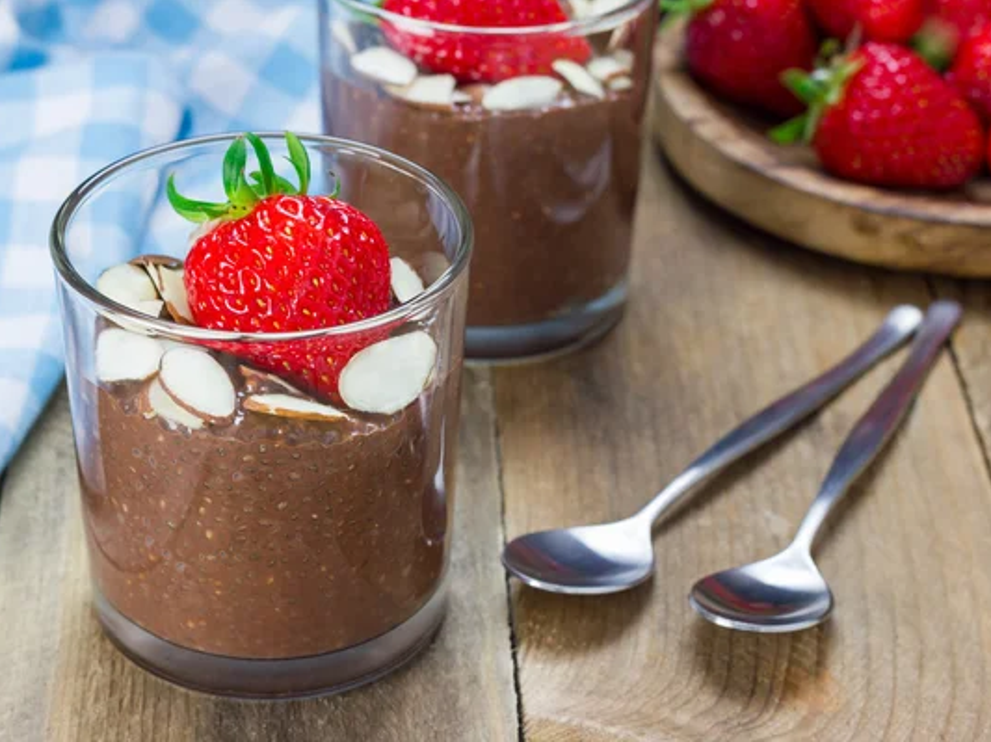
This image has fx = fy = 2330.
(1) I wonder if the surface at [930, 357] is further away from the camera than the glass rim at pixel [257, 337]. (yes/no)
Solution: Yes
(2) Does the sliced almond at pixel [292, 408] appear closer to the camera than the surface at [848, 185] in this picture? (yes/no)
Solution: Yes
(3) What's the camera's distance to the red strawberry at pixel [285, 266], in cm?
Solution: 43.6
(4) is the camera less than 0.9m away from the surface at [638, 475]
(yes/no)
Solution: Yes
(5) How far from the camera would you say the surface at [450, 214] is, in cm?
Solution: 46.5
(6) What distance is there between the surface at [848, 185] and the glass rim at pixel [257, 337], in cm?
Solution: 25.9
